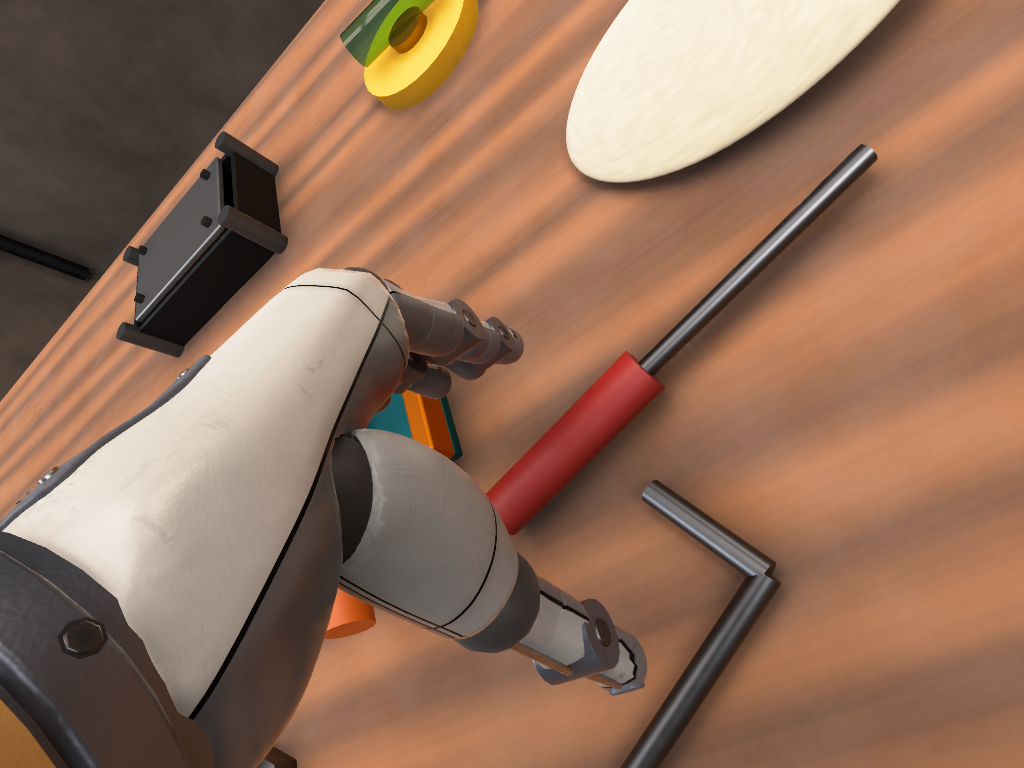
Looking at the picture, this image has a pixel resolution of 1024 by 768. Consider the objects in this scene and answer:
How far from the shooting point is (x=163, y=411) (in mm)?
87

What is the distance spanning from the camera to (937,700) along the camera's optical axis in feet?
0.537

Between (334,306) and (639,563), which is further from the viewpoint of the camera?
(639,563)

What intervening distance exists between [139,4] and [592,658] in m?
2.865

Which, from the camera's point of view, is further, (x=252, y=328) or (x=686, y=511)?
(x=686, y=511)

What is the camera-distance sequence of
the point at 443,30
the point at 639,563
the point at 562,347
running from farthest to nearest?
1. the point at 443,30
2. the point at 562,347
3. the point at 639,563

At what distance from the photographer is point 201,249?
1.510ft

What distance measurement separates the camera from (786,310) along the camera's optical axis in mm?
219

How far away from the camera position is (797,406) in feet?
0.681

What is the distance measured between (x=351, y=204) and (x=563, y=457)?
0.288m

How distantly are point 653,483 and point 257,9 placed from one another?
2.757m

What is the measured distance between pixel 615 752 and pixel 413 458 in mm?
171

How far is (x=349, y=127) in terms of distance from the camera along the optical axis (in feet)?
1.525

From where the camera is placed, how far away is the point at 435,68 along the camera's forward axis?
393 mm

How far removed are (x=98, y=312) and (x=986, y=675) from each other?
85.8cm

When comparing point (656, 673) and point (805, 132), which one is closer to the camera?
point (656, 673)

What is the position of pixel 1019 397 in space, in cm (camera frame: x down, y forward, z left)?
(0.4, 17.2, -15.0)

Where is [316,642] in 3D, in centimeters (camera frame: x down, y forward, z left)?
(3.7, 8.4, 2.8)

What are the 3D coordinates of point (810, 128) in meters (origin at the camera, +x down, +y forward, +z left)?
(-0.103, 0.234, -0.120)

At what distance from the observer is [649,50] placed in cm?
27.9

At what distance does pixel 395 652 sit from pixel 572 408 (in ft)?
0.502

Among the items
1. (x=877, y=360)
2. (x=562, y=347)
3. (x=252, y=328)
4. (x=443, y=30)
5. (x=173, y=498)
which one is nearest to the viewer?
(x=173, y=498)

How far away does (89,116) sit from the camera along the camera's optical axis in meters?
2.414
